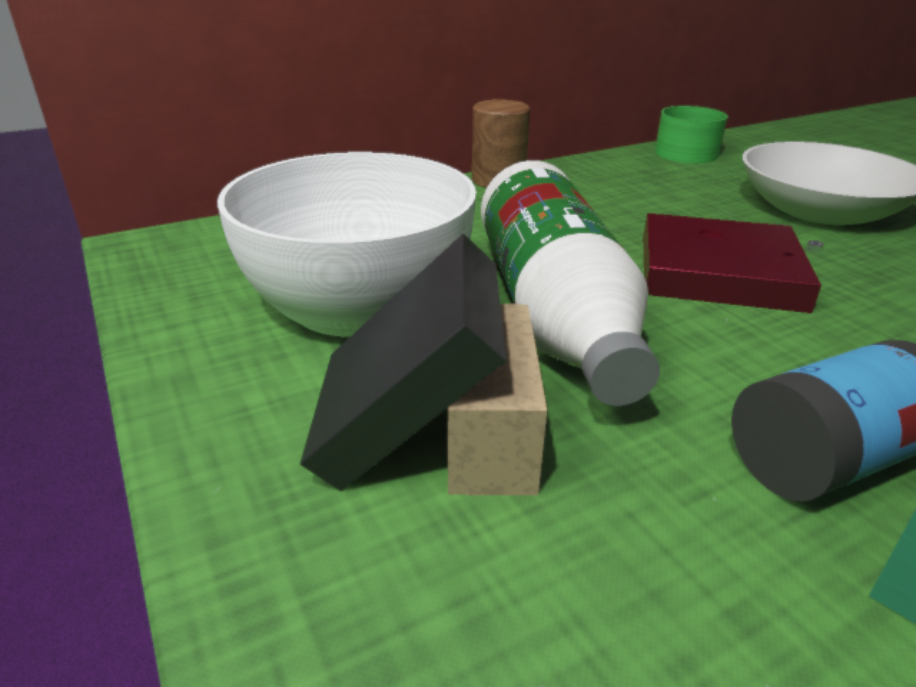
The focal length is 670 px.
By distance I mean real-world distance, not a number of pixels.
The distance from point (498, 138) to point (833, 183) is 28.3 cm.
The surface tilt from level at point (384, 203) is 73°.
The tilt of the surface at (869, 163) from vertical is 30°.
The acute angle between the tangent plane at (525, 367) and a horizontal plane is 0°.
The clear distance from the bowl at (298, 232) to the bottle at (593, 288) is 1.8 cm.
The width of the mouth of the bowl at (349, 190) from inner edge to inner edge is 13.0 cm.
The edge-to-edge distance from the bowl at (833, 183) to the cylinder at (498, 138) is 17.1 cm.
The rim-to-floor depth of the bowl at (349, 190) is 6.3 cm.
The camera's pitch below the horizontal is 33°.
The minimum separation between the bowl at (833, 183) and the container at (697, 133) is 6.3 cm.
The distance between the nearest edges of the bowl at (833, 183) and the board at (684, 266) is 3.7 cm.
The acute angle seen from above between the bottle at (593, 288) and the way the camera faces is 8°.
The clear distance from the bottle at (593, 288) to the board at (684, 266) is 3.0 cm.
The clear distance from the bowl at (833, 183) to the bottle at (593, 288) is 15.9 cm.
